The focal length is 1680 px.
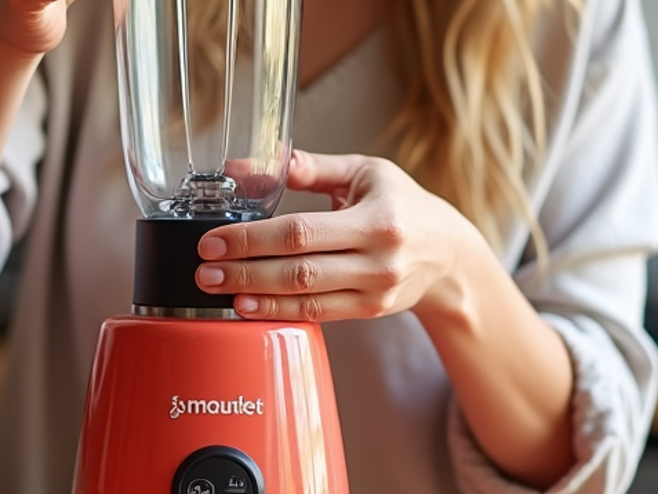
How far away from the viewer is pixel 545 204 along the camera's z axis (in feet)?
4.76

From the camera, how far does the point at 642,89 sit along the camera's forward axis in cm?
146

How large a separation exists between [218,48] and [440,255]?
192mm

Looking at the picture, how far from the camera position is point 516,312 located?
1189mm

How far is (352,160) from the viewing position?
109 centimetres

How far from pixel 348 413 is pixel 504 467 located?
17 cm

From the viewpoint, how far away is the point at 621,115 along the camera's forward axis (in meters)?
1.44

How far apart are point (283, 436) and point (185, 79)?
0.28 meters

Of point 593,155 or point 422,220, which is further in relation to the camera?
point 593,155

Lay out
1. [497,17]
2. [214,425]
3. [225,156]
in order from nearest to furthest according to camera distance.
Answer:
[214,425] < [225,156] < [497,17]

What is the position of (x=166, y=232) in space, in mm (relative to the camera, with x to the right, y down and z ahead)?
(-93, -8, 954)

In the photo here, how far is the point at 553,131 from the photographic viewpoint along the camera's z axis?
143 centimetres

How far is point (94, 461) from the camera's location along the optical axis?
97 cm

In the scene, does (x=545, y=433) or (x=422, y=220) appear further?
(x=545, y=433)

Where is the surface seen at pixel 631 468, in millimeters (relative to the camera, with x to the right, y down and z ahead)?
(229, 168, 1301)

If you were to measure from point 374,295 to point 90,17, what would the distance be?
1.79ft

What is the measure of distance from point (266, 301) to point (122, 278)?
484 millimetres

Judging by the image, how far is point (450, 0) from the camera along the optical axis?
4.66 feet

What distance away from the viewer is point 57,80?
1.41 m

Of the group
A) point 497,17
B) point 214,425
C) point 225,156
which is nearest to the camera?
point 214,425

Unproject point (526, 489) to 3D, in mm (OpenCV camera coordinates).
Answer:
(147, 181, 1278)

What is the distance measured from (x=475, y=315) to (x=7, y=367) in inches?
19.7

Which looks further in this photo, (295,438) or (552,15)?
(552,15)
